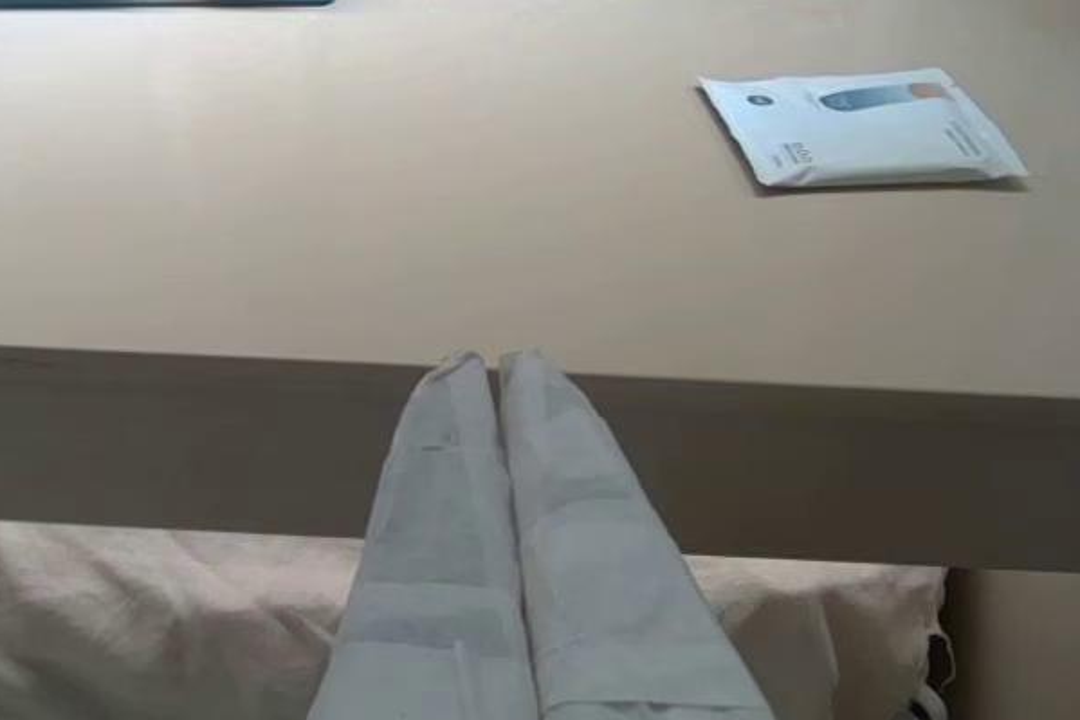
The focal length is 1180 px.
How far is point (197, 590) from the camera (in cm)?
74.8
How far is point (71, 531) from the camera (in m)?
0.760
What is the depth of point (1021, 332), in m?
0.437
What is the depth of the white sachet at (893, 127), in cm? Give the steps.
Physical size: about 12.1 cm
Endpoints: (730, 132), (993, 124)
Size in the image = sqrt((993 - 730)^2 + (132 - 124)^2) = 263 px
Depth = focal length * physical size / size in the image = 1180 * 12.1 / 263 = 54.3 cm
